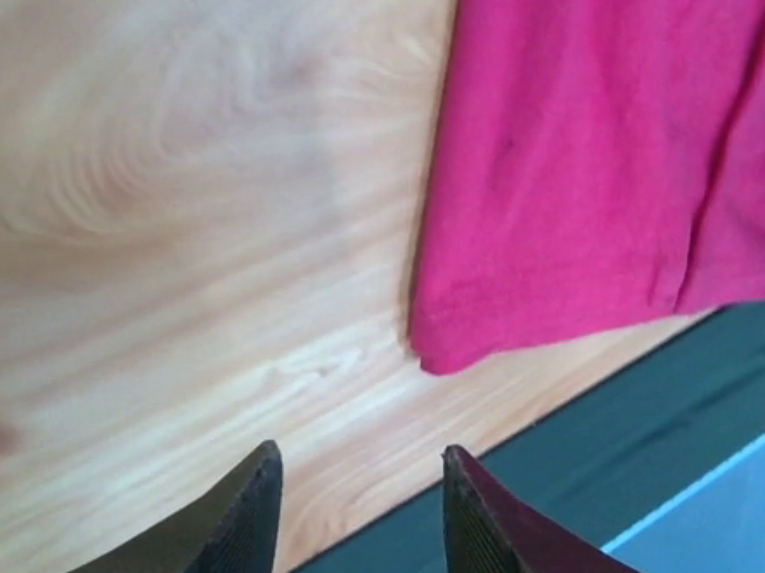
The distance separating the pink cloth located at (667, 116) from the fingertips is eighteen centimetres.
